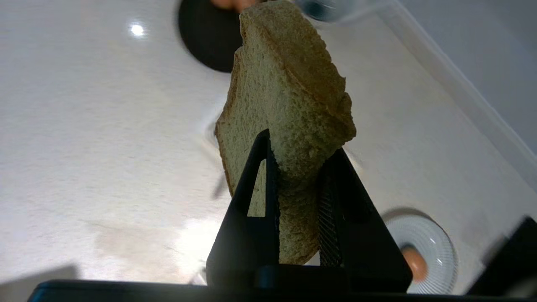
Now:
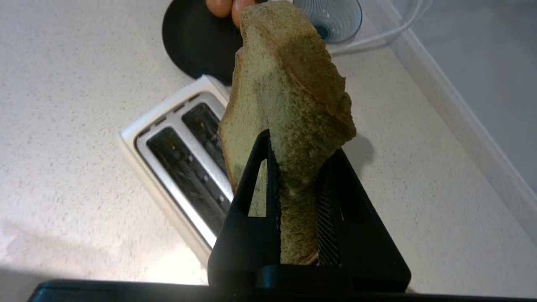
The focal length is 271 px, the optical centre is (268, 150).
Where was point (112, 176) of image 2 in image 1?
[151, 130]
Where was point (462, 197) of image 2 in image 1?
[442, 73]
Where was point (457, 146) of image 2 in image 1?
[429, 31]
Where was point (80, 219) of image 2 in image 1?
[138, 168]
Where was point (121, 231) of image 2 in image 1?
[172, 169]
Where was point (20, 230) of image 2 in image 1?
[97, 187]
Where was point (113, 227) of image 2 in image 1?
[164, 168]
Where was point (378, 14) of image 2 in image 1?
out of view
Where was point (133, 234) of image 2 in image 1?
[182, 169]
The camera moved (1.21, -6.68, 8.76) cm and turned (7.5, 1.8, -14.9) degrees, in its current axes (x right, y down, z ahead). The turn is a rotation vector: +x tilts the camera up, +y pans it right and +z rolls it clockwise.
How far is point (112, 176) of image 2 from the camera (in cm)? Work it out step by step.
Same point in image 1: (151, 130)
Lens distortion: small
Without the rotation = (151, 130) rotated by (-7.5, -1.8, 14.9) degrees = (146, 134)
Shift in y = 134 - 176 = -42 px
Pixels from centre = 134 - 150 = -16 px
Depth = (focal length * move down - pixels from centre * move ahead) / shift = (271 * (-6.68) - (-16) * 8.76) / (-42) = (-1810.28 - (-140.16)) / (-42) = -1670.12 / (-42) = 39.8 cm
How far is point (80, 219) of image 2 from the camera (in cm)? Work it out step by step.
Same point in image 1: (138, 168)
Lens distortion: small
Without the rotation = (138, 168) rotated by (-7.5, -1.8, 14.9) degrees = (121, 168)
Shift in y = 168 - 219 = -51 px
Pixels from centre = 168 - 150 = 18 px
Depth = (focal length * move down - pixels from centre * move ahead) / shift = (271 * (-6.68) - 18 * 8.76) / (-51) = (-1810.28 - 157.68) / (-51) = -1967.96 / (-51) = 38.6 cm
